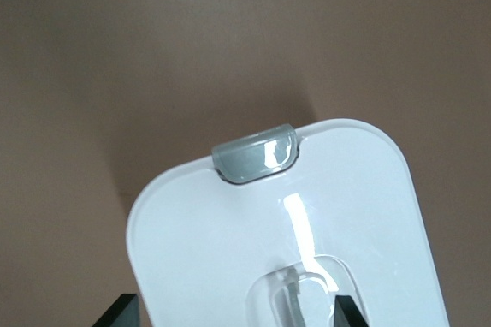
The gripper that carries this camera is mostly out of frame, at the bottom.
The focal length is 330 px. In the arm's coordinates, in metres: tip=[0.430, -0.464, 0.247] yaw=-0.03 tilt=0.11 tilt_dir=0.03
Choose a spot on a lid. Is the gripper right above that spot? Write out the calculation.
Lid: pixel (242, 265)
Going straight down, the gripper lands at: (231, 257)
Gap right in the image ≈ 0.008 m
Gap up in the image ≈ -0.008 m
Image right, in the arm's axes = (cos(yaw), sin(yaw)) = (cos(-0.03), sin(-0.03)) = (1.000, -0.030)
Image up, in the arm's axes = (-sin(yaw), cos(yaw)) = (0.030, 1.000)
Move = gap right * image right + gap up * image up = 0.008 * (1.000, -0.030) + (-0.008) * (0.030, 1.000) = (0.008, -0.008) m
Target = tip + move = (0.430, -0.464) + (0.008, -0.008) = (0.438, -0.472) m
Distance to move = sqrt(0.008^2 + (-0.008)^2) = 0.011 m
Lined up (within 0.02 m)? 0.011 < 0.02, so yes
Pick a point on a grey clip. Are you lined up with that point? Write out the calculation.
Grey clip: pixel (244, 160)
Going straight down, the gripper lands at: (231, 257)
Gap right in the image ≈ 0.012 m
Gap up in the image ≈ 0.075 m
Image right, in the arm's axes = (cos(yaw), sin(yaw)) = (cos(-0.03), sin(-0.03)) = (1.000, -0.030)
Image up, in the arm's axes = (-sin(yaw), cos(yaw)) = (0.030, 1.000)
Move = gap right * image right + gap up * image up = 0.012 * (1.000, -0.030) + 0.075 * (0.030, 1.000) = (0.014, 0.075) m
Target = tip + move = (0.430, -0.464) + (0.014, 0.075) = (0.444, -0.389) m
Distance to move = sqrt(0.014^2 + 0.075^2) = 0.076 m
Lined up (within 0.02 m)? 0.076 >= 0.02, so no
